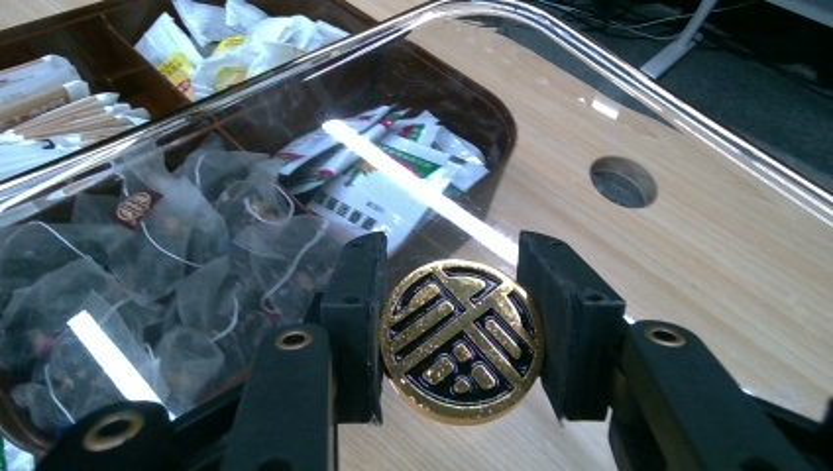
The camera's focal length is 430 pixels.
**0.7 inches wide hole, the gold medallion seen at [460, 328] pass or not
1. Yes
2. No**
2

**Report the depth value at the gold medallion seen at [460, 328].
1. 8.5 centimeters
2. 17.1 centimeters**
1

